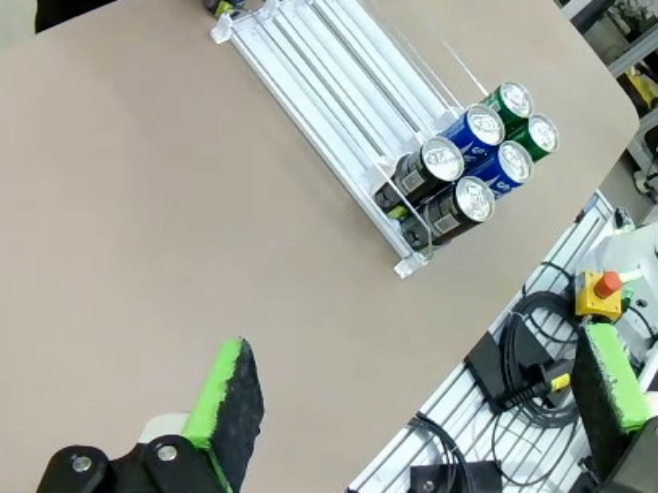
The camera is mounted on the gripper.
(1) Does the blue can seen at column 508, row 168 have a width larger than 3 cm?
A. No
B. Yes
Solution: B
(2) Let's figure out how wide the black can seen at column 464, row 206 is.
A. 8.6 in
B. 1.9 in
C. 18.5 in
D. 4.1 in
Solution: B
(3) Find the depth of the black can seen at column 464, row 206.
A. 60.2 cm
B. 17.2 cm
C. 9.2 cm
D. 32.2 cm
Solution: A
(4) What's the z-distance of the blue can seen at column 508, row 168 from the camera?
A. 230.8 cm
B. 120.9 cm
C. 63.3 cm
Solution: C
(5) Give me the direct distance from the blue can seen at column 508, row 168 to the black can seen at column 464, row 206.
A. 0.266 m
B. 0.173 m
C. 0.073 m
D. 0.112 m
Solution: C
